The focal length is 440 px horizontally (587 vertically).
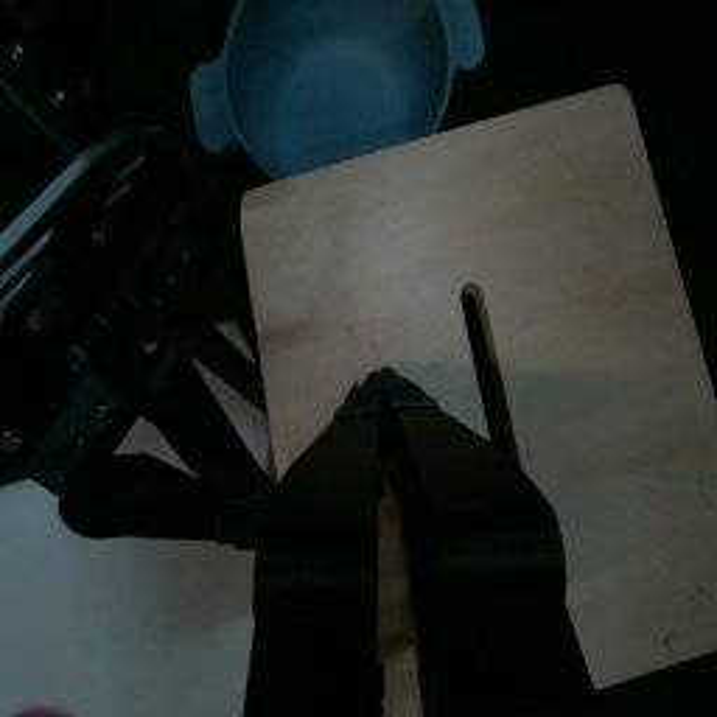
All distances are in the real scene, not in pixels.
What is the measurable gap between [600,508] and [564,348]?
0.04 metres

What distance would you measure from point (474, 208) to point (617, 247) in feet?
0.16

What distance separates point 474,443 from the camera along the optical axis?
9.7 cm

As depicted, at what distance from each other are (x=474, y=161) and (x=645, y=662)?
0.13 metres

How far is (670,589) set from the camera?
13.6 cm

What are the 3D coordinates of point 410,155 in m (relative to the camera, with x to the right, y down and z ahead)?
(0.019, -0.052, 0.150)

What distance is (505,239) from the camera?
14.7cm

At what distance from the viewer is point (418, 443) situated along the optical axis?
3.88 inches

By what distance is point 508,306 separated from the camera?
0.473 ft

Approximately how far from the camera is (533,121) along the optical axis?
0.496ft

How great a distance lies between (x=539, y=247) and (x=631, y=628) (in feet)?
0.31

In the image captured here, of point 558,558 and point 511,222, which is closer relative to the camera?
point 558,558

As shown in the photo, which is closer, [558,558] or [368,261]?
[558,558]

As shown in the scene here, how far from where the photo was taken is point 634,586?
136mm

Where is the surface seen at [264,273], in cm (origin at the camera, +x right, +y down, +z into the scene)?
(-3.0, -2.1, 14.4)

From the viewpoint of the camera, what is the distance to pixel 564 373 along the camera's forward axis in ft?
0.47

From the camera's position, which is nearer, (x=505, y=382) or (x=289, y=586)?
(x=289, y=586)

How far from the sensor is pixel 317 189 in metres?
0.15

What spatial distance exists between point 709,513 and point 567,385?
0.177ft

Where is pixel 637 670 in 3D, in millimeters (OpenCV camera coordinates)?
(87, 72, 134)

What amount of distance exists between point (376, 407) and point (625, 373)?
0.286 ft
